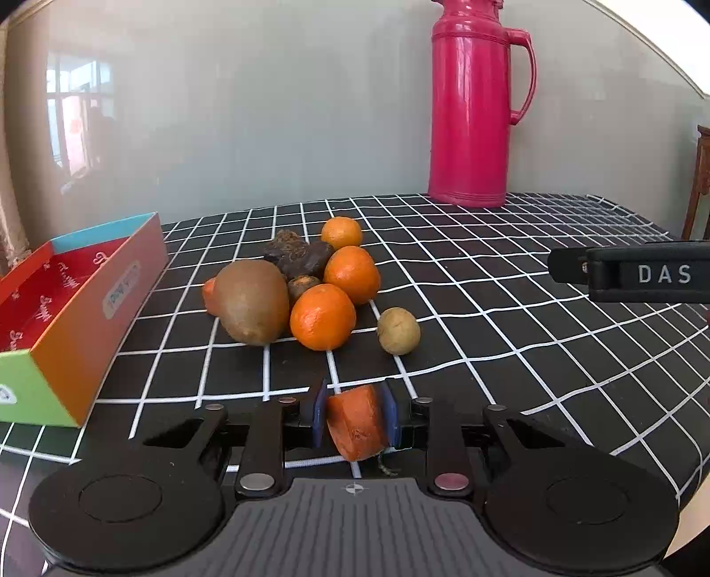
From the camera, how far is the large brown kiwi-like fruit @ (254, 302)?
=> about 18.9 centimetres
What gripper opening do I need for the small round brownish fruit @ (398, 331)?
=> about 2.6 centimetres
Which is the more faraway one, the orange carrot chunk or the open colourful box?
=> the open colourful box
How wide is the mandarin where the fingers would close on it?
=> about 4.1 centimetres
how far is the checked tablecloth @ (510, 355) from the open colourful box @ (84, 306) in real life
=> about 27.8 centimetres
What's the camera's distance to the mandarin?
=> about 19.0 centimetres
